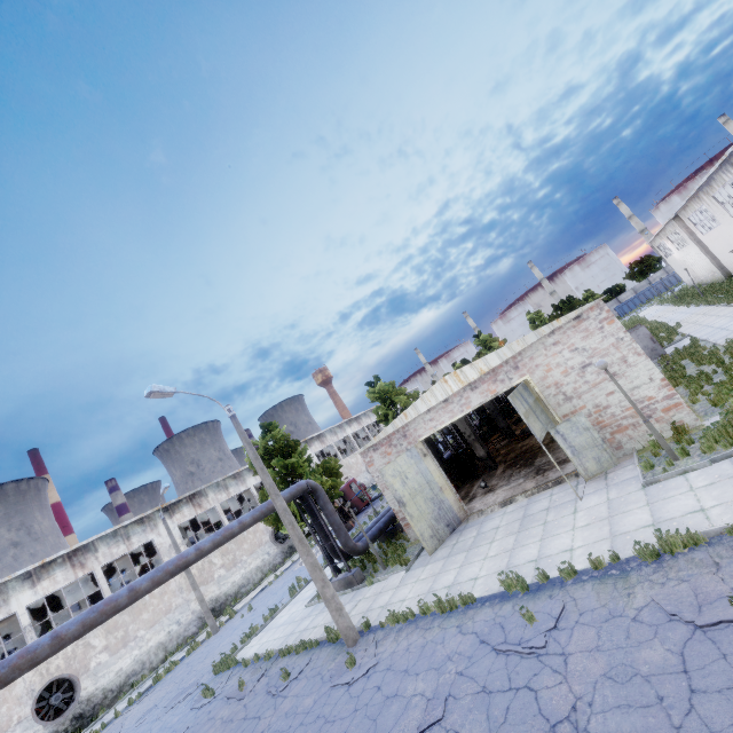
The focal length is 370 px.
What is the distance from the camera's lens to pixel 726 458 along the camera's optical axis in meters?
9.20

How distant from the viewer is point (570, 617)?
24.2ft

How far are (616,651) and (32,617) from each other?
155 feet

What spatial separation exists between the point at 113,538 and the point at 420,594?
26222mm

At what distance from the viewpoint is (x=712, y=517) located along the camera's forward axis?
7641 millimetres

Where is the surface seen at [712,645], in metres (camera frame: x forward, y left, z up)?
(5.29, -5.00, -4.02)

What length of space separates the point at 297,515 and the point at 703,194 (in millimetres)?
36139

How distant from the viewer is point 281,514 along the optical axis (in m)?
12.5

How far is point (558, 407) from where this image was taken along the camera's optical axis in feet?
45.2

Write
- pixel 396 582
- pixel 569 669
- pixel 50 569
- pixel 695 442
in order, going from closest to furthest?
pixel 569 669 < pixel 695 442 < pixel 396 582 < pixel 50 569

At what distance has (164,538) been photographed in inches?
1167

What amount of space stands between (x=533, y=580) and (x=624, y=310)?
7424cm

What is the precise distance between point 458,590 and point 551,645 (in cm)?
334

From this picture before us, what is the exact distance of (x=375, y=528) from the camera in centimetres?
1944

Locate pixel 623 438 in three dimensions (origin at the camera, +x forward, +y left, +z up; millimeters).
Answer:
(12844, -9011, -2509)

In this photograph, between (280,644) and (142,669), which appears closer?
(280,644)

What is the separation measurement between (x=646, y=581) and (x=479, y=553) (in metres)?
6.03

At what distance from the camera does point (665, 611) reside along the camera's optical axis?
242 inches

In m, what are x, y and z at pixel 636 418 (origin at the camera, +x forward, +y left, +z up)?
(12.57, -9.25, -1.79)

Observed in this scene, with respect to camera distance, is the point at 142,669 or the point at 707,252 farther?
the point at 707,252

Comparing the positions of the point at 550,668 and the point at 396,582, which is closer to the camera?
the point at 550,668

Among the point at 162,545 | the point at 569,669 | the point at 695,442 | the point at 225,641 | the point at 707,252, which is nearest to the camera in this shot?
the point at 569,669

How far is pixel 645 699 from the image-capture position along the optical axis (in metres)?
5.16
